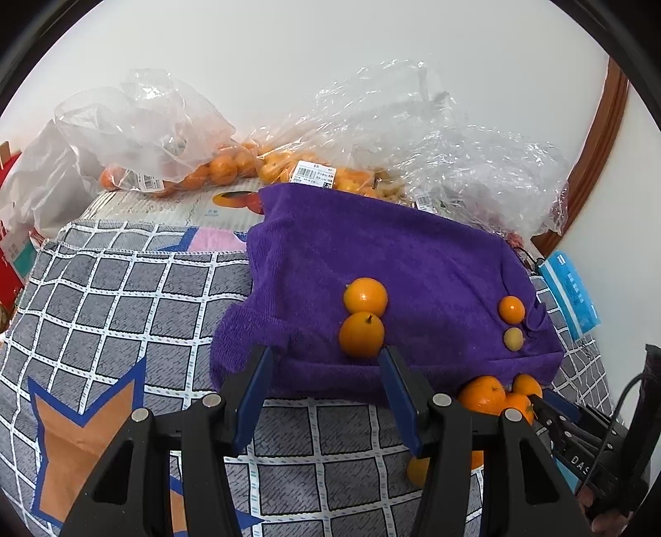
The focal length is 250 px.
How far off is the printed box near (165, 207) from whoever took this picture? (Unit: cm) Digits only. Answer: 24.5
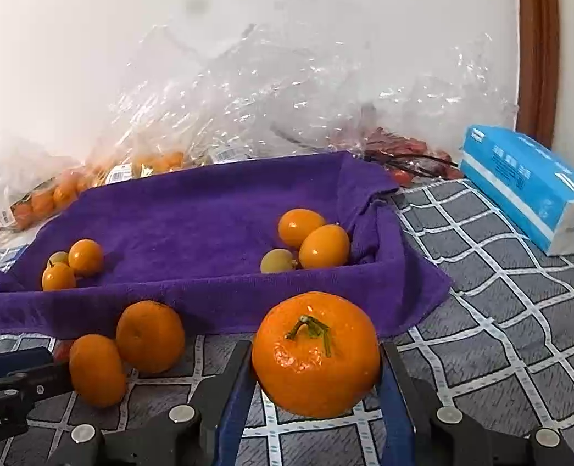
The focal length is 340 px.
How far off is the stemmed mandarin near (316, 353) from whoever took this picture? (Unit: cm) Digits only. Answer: 9.5
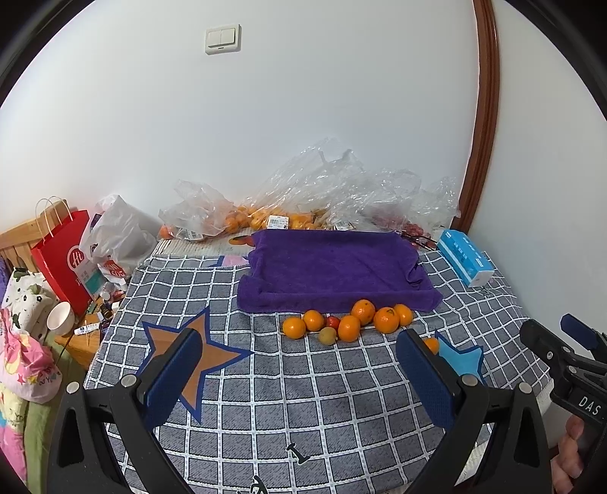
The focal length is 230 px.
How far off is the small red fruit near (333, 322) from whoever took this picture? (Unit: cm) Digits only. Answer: 35.1
